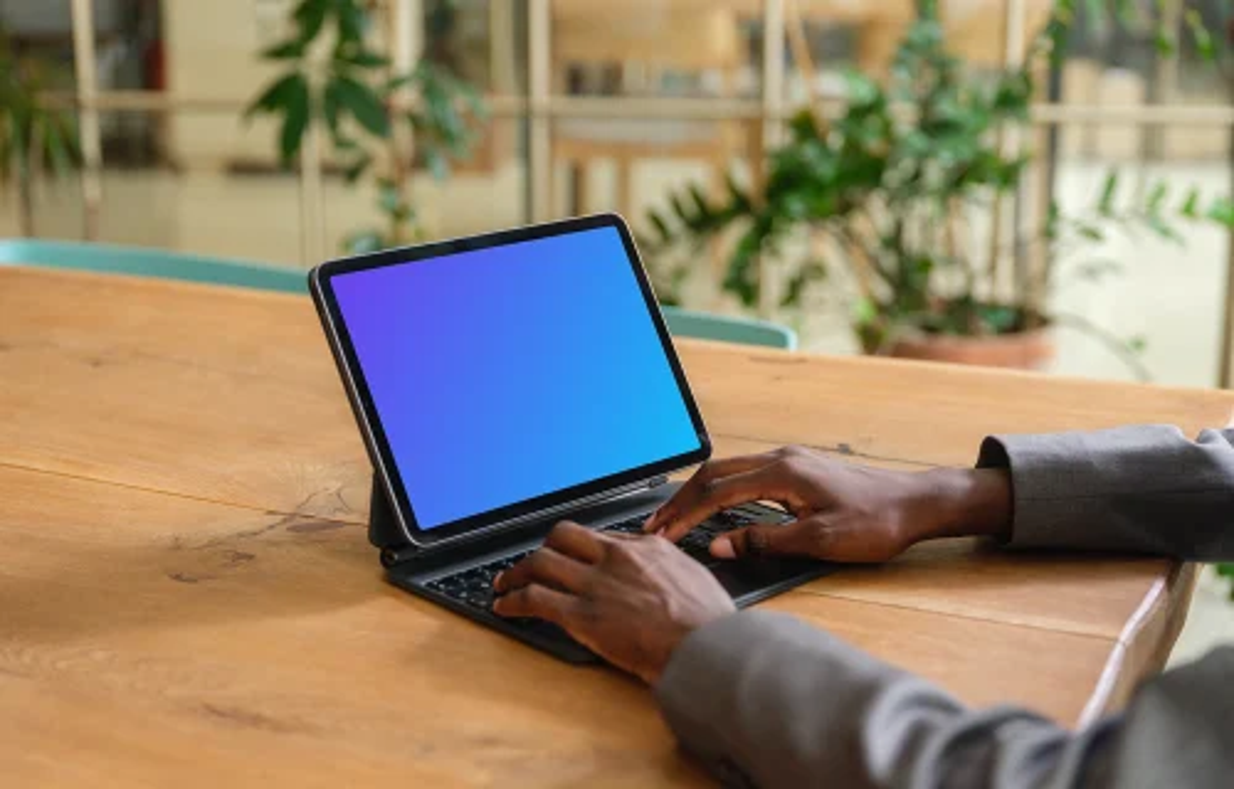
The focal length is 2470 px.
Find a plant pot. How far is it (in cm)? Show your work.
Position in the image: (981, 348)
Edges: (889, 348), (1055, 348)
Size in pixels = 1055 − 889 = 166 px
Actual size ≈ 25.4 cm
Depth = focal length × actual size ÷ size in pixels = 2470 × 25.4 ÷ 166 = 377.9 cm
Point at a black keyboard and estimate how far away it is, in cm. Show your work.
Position in the image: (484, 575)
Edges: (433, 590), (756, 519)
Size in pixels = √((756 − 433)² + (590 − 519)²) = 331 px
Actual size ≈ 21.8 cm
Depth = focal length × actual size ÷ size in pixels = 2470 × 21.8 ÷ 331 = 162.7 cm
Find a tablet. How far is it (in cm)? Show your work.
Position in the image: (507, 373)
Edges: (334, 348), (694, 403)
Size in pixels = √((694 − 334)² + (403 − 348)²) = 364 px
Actual size ≈ 25.4 cm
Depth = focal length × actual size ÷ size in pixels = 2470 × 25.4 ÷ 364 = 172.4 cm
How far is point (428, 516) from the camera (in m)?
1.653
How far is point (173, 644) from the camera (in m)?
1.544
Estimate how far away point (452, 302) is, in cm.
171.2
